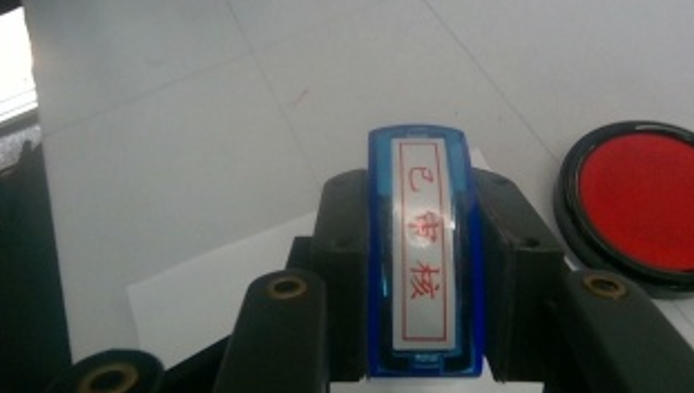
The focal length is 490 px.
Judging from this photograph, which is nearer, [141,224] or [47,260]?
[141,224]

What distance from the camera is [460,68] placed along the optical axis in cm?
22.4

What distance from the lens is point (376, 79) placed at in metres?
0.227

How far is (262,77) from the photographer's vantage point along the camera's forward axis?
0.236 m

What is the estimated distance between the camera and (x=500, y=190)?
9.2 centimetres

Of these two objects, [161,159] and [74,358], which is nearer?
[74,358]

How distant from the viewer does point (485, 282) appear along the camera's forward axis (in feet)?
0.276

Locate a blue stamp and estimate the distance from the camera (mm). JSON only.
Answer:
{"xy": [425, 251], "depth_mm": 86}

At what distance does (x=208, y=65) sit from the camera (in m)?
0.244

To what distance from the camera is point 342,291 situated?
7.7cm

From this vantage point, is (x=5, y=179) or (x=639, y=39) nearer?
(x=639, y=39)

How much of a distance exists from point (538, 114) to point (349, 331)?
0.164 metres

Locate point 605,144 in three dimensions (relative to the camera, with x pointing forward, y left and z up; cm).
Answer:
(18.2, -10.0, 2.0)

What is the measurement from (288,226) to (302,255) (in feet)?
0.377

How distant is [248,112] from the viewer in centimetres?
22.6

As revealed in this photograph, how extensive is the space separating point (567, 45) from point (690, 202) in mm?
94

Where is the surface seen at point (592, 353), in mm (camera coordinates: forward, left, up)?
(59, -30, -19)

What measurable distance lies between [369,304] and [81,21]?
265 millimetres
